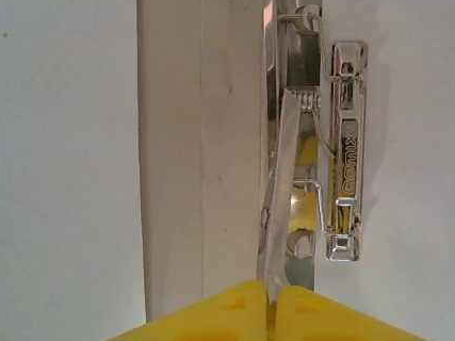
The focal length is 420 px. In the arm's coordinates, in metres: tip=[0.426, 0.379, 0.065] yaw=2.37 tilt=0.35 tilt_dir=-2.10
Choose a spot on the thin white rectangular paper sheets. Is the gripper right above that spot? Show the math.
Thin white rectangular paper sheets: pixel (35, 99)
Where the gripper would land: (282, 248)
Offset right in the picture ≈ -0.081 m
Offset up in the picture ≈ 0.046 m
Picture right, in the arm's axes = (cos(yaw), sin(yaw)) = (cos(2.37), sin(2.37)) = (-0.717, 0.697)
Picture up, in the arm's axes = (-sin(yaw), cos(yaw)) = (-0.697, -0.717)
Move = offset right * picture right + offset up * picture up = -0.081 * (-0.717, 0.697) + 0.046 * (-0.697, -0.717) = (0.026, -0.089) m
Goal = tip + move = (0.426, 0.379) + (0.026, -0.089) = (0.452, 0.290) m
Length of the move = sqrt(0.026^2 + (-0.089)^2) = 0.093 m
Lined up (within 0.02 m)? 0.093 >= 0.02, so no
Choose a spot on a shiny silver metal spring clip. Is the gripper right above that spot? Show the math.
Shiny silver metal spring clip: pixel (292, 140)
Where the gripper would land: (282, 248)
Offset right in the picture ≈ 0.003 m
Offset up in the picture ≈ 0.035 m
Picture right, in the arm's axes = (cos(yaw), sin(yaw)) = (cos(2.37), sin(2.37)) = (-0.717, 0.697)
Picture up, in the arm's axes = (-sin(yaw), cos(yaw)) = (-0.697, -0.717)
Move = offset right * picture right + offset up * picture up = 0.003 * (-0.717, 0.697) + 0.035 * (-0.697, -0.717) = (-0.027, -0.023) m
Goal = tip + move = (0.426, 0.379) + (-0.027, -0.023) = (0.399, 0.356) m
Length of the move = sqrt((-0.027)^2 + (-0.023)^2) = 0.035 m
Lined up (within 0.02 m)? 0.035 >= 0.02, so no
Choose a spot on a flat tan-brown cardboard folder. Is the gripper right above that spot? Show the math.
Flat tan-brown cardboard folder: pixel (184, 99)
Where the gripper would land: (282, 248)
Offset right in the picture ≈ -0.031 m
Offset up in the picture ≈ 0.046 m
Picture right, in the arm's axes = (cos(yaw), sin(yaw)) = (cos(2.37), sin(2.37)) = (-0.717, 0.697)
Picture up, in the arm's axes = (-sin(yaw), cos(yaw)) = (-0.697, -0.717)
Move = offset right * picture right + offset up * picture up = -0.031 * (-0.717, 0.697) + 0.046 * (-0.697, -0.717) = (-0.010, -0.055) m
Goal = tip + move = (0.426, 0.379) + (-0.010, -0.055) = (0.416, 0.324) m
Length of the move = sqrt((-0.010)^2 + (-0.055)^2) = 0.056 m
Lined up (within 0.02 m)? 0.056 >= 0.02, so no
